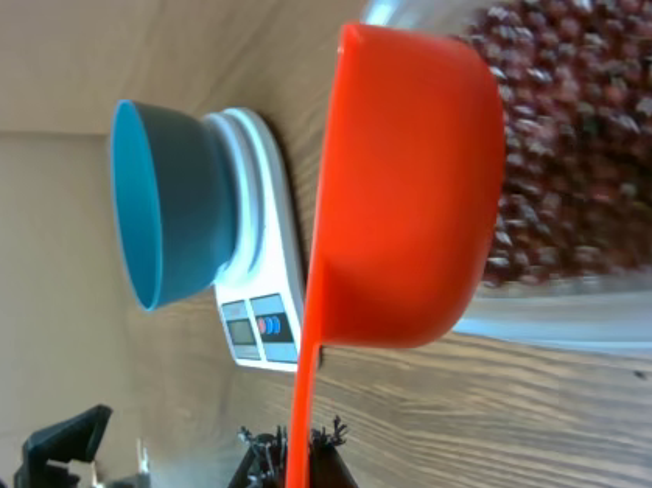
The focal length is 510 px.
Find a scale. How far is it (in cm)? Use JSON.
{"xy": [259, 288], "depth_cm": 40.3}
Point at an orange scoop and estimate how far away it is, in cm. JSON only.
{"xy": [411, 168], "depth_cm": 9.0}
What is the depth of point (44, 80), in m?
0.810
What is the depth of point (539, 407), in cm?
21.5
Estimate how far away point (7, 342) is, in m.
1.020
